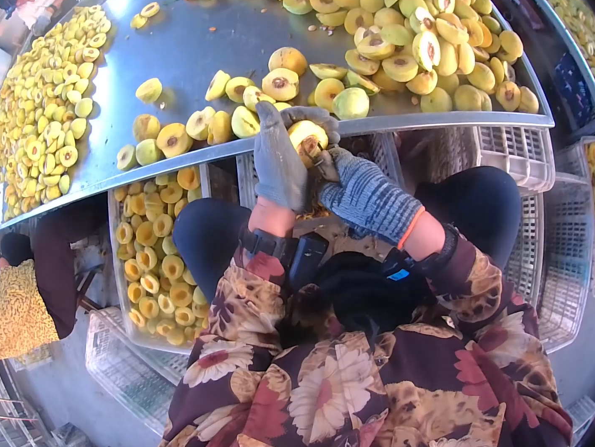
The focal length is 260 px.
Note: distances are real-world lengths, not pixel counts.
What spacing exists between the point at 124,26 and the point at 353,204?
0.884 meters

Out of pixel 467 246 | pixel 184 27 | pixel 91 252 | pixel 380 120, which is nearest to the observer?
pixel 467 246

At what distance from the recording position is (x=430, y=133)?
52.3cm

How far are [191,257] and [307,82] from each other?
1.233 ft

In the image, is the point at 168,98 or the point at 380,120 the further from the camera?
the point at 168,98

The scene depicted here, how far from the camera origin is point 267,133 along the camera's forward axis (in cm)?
25.7

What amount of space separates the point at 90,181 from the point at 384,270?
69.0cm

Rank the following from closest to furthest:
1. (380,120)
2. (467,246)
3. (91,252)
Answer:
(467,246), (380,120), (91,252)

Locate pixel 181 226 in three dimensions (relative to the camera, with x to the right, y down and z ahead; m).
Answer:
(-0.188, 0.004, 0.391)

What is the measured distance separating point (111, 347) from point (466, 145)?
1417 millimetres

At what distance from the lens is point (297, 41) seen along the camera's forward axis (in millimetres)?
427

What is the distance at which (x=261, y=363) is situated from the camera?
270 mm

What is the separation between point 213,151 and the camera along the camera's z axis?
15.43 inches

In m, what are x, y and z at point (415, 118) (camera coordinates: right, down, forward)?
(0.183, -0.154, 0.339)

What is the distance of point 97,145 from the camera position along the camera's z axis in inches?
19.76

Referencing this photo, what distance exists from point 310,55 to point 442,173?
482 mm

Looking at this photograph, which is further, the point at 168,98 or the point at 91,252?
the point at 91,252

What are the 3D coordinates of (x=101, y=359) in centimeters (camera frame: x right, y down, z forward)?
(-80.1, 59.3, 74.5)

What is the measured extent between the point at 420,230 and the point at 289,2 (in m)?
0.493

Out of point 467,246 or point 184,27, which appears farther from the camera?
point 184,27

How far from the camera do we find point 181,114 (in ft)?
1.508

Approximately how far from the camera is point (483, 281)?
0.758ft

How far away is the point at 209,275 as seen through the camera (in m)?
0.406
